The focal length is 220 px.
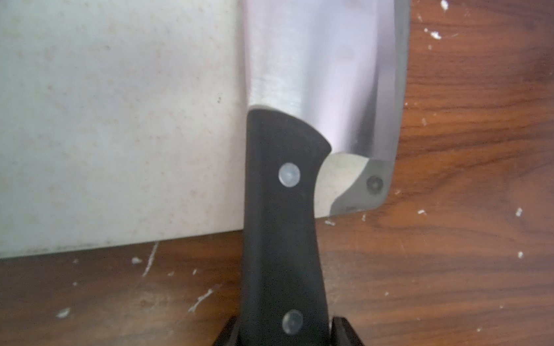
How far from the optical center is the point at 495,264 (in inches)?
4.71

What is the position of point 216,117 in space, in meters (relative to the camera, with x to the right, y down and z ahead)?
(-0.024, -0.020, 0.094)

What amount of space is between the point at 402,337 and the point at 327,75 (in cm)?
12.8

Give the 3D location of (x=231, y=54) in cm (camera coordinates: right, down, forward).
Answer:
(-1.8, -4.5, 9.6)

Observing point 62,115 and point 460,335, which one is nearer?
point 62,115

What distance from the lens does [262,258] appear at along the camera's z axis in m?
0.077

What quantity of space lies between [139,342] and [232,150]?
8.0 cm

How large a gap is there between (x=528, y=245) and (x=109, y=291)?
0.221m

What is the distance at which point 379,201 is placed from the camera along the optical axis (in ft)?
0.328

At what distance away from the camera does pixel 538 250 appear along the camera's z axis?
0.412ft

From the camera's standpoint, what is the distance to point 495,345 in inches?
4.69

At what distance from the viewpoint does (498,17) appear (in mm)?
121

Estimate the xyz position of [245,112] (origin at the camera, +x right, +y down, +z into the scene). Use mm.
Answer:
(-13, -23, 96)

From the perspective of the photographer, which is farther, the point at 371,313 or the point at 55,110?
the point at 371,313

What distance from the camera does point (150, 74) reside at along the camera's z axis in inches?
3.55

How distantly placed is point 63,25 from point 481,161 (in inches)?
7.62

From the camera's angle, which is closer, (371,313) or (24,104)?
(24,104)

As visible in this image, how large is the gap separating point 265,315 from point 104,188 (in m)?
0.073

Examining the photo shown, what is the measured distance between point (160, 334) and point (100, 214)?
50 millimetres

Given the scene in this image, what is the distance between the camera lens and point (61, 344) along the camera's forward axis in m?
0.082

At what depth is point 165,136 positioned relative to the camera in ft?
0.296
